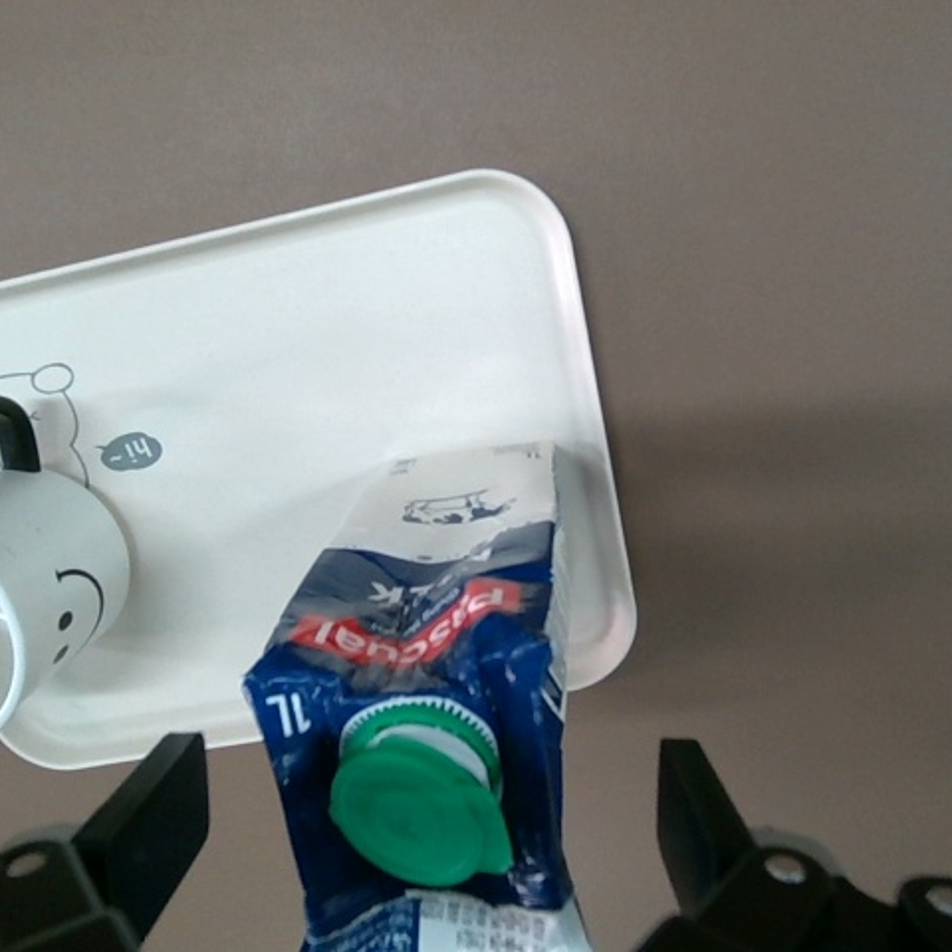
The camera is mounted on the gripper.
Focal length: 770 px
Side of the cream tray at (x=350, y=298) the gripper is on (as seen in the image): right
In the camera's frame, moving the cream tray at (x=350, y=298) to where the milk at (x=427, y=736) is takes 4.6 cm to the right, 12.0 cm down and 17.4 cm back.
